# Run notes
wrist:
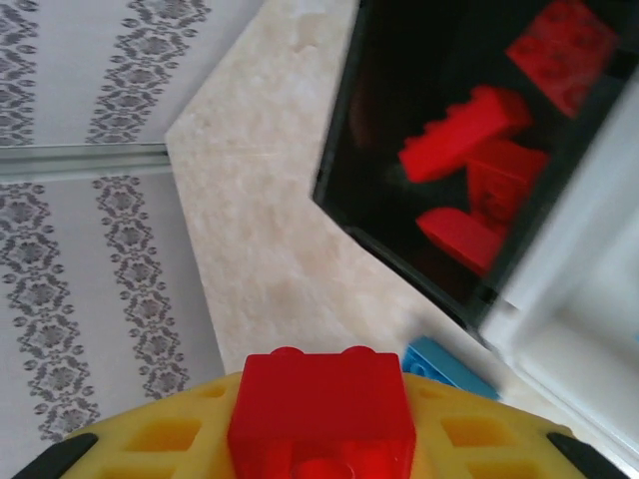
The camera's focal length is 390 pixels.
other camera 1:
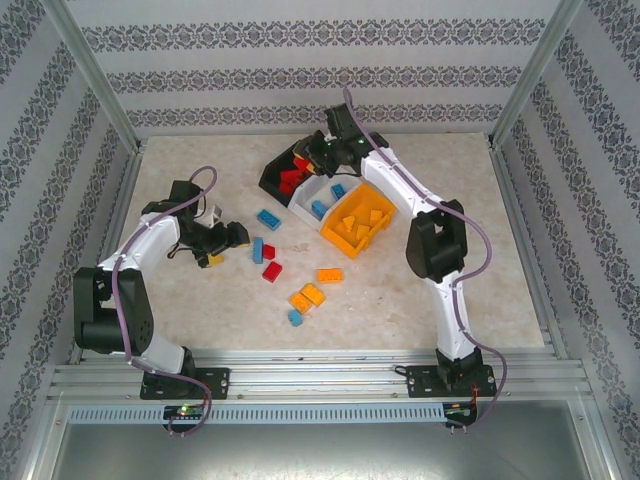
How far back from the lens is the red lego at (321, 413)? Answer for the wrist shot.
69 mm
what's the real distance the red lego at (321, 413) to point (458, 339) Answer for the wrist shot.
224 mm
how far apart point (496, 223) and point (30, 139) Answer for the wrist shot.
588 mm
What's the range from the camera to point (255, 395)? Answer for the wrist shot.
72 mm
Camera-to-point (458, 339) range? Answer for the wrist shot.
268 mm
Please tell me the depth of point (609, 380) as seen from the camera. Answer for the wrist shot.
180 mm
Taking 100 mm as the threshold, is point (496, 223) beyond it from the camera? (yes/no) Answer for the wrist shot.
Yes
